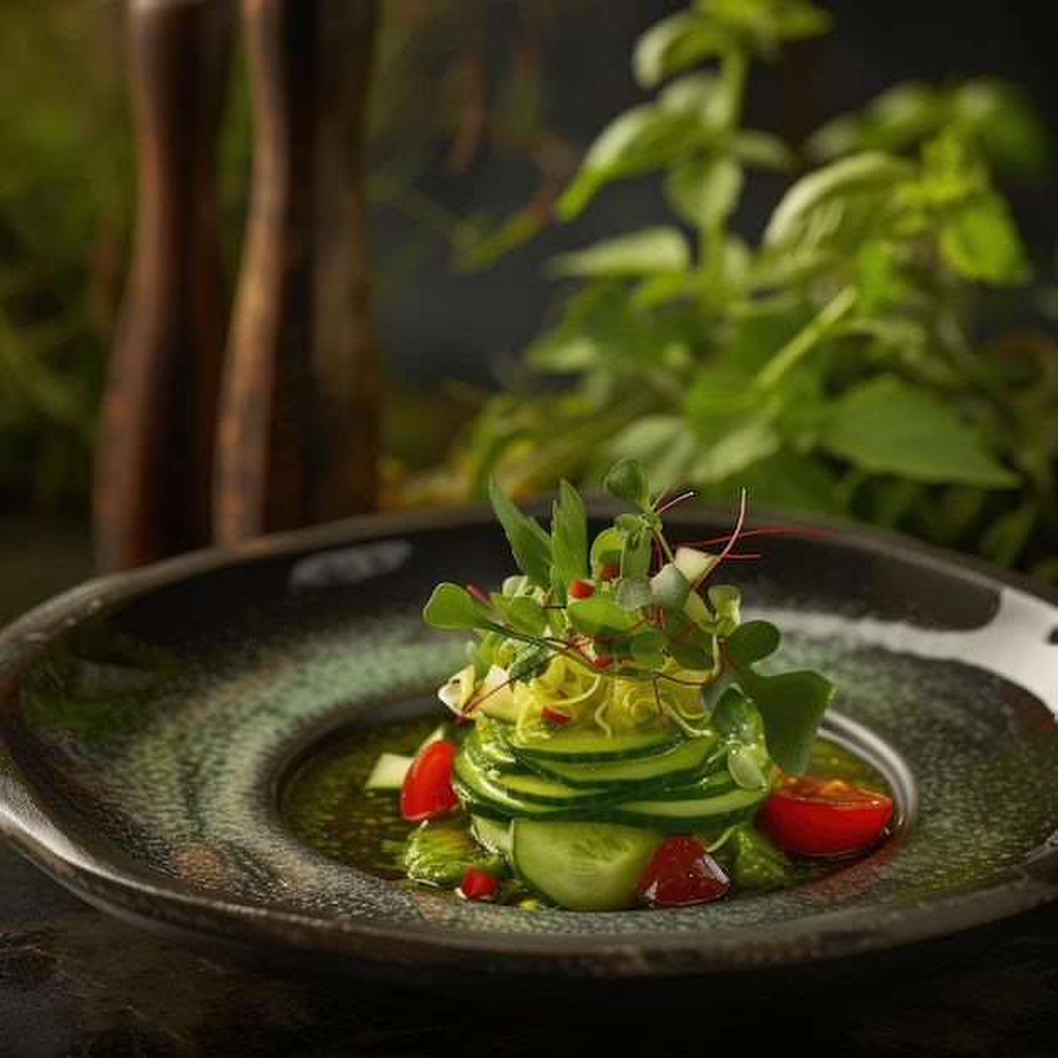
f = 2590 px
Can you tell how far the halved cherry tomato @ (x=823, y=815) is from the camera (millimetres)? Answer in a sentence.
Seen from the camera, the halved cherry tomato @ (x=823, y=815) lies at a depth of 607mm.
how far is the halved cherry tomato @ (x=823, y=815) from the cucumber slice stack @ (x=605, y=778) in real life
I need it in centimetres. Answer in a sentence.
Measured point to point, the cucumber slice stack @ (x=605, y=778) and the halved cherry tomato @ (x=823, y=815) are 5.8cm apart.
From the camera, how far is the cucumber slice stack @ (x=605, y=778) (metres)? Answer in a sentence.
From the viewpoint of this photo, the cucumber slice stack @ (x=605, y=778) is 0.584m away.
